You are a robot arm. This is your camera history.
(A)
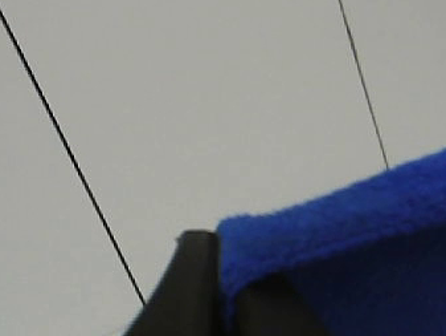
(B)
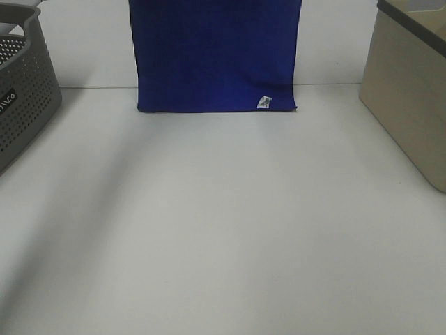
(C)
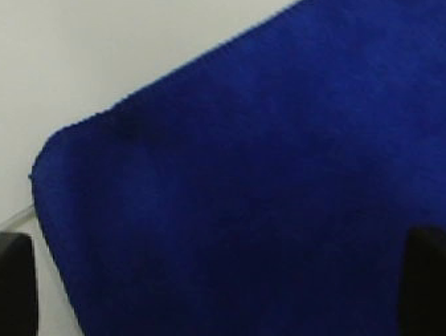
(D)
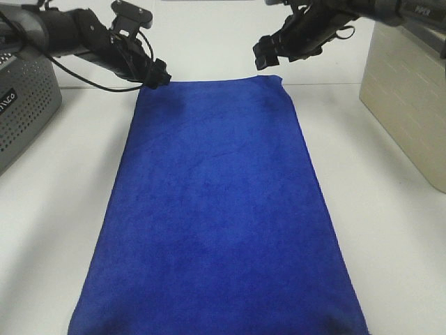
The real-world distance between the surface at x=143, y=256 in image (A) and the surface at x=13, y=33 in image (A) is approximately 334mm.
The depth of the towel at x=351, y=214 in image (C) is 213mm.
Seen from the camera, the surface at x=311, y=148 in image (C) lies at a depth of 223mm.
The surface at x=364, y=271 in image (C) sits 206mm from the camera.
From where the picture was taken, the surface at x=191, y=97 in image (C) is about 235mm away.
